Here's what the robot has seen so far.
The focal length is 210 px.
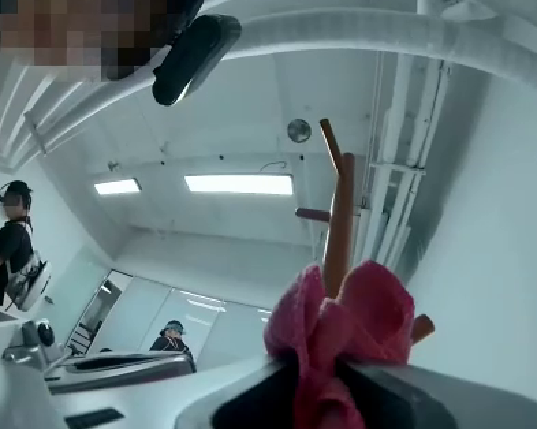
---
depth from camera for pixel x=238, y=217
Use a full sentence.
Measured from the camera, pixel x=238, y=217 is 3.21m away.
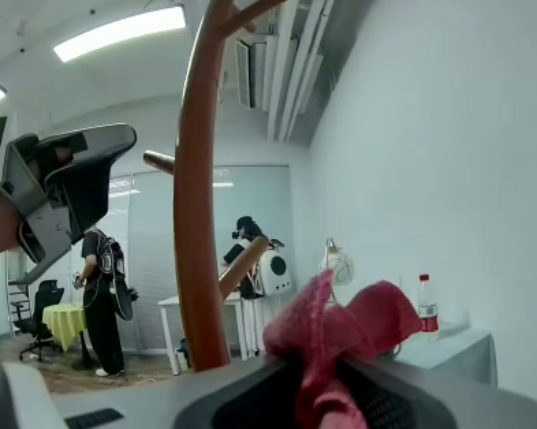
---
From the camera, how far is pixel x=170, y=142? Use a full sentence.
The camera is separated from pixel x=170, y=142 by 2.79m.
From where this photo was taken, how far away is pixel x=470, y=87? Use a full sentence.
The range from the camera to pixel x=470, y=87 is 0.47m.
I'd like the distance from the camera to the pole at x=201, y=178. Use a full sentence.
The pole at x=201, y=178 sits 0.17m from the camera.
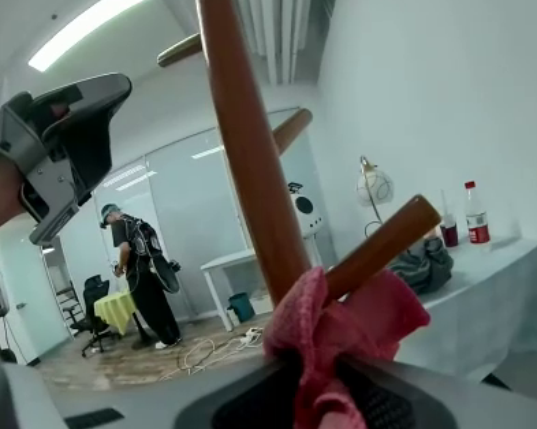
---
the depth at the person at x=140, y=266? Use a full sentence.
The camera is separated from the person at x=140, y=266 by 2.14m.
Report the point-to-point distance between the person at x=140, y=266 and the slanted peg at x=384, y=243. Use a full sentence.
The estimated distance from the slanted peg at x=384, y=243 to the person at x=140, y=266 is 2.58m.
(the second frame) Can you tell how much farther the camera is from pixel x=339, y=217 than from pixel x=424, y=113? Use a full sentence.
Pixel x=339, y=217 sits deeper in the scene than pixel x=424, y=113, by 1.05m.
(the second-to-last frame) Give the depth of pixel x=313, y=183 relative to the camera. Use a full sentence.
The depth of pixel x=313, y=183 is 2.64m.
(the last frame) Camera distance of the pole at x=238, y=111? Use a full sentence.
The pole at x=238, y=111 has a depth from the camera of 0.13m.
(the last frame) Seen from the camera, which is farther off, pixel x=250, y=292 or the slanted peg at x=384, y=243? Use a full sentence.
When pixel x=250, y=292 and the slanted peg at x=384, y=243 are compared by camera distance, the farther is pixel x=250, y=292.
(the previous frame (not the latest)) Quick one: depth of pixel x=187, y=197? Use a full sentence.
The distance from the camera to pixel x=187, y=197 is 0.17m.
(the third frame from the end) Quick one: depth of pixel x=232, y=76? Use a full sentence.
In camera coordinates, pixel x=232, y=76 has a depth of 1.87m.
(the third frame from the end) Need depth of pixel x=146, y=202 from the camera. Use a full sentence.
Relative to the camera, pixel x=146, y=202 sits at a depth of 3.71m.
